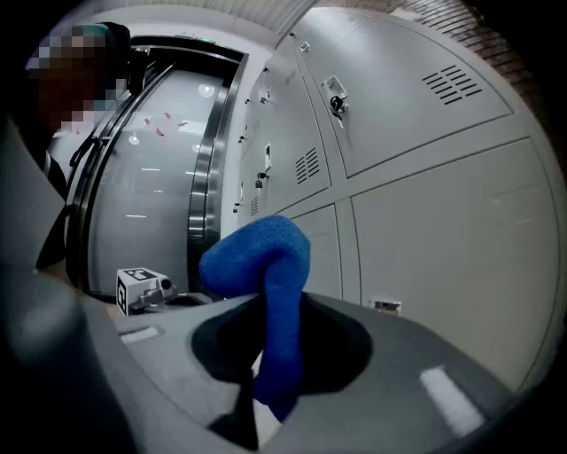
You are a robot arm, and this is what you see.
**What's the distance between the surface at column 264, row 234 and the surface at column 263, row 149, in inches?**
19.6 inches

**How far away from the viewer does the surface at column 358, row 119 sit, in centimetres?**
17.3 centimetres

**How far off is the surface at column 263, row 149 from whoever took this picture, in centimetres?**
48.1 centimetres

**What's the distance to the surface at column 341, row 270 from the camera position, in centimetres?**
19.6 centimetres

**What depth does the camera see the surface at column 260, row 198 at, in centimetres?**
46.8 centimetres

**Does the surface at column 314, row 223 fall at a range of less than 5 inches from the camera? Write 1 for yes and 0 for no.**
0

